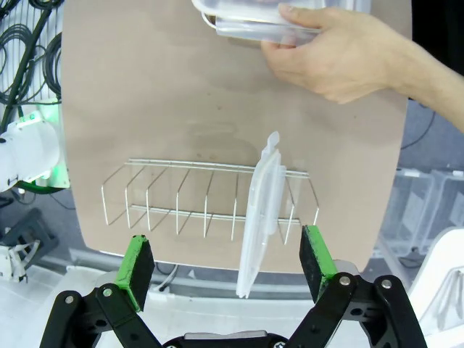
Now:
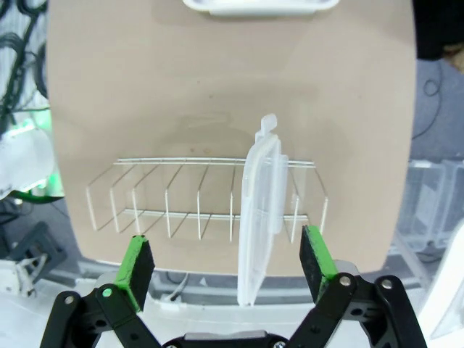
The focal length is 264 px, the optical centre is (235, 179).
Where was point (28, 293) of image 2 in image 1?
[20, 278]
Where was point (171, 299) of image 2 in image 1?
[160, 290]
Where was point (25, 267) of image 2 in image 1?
[18, 252]
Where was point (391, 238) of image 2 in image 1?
[374, 243]
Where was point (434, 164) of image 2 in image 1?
[423, 174]
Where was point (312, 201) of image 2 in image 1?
[305, 208]
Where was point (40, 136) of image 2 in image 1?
[47, 129]
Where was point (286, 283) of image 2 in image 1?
[273, 279]
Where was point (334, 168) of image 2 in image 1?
[326, 179]
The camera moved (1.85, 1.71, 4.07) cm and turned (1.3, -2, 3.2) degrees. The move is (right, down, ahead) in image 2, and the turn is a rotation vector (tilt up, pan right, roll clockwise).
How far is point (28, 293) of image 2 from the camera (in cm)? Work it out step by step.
Match in image 1: (20, 278)
Lens distortion: too large to triangulate
Depth by eye ≈ 130.3 cm
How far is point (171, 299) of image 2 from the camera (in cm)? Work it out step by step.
Match in image 1: (160, 290)
Lens distortion: too large to triangulate
Depth by eye ≈ 162.4 cm
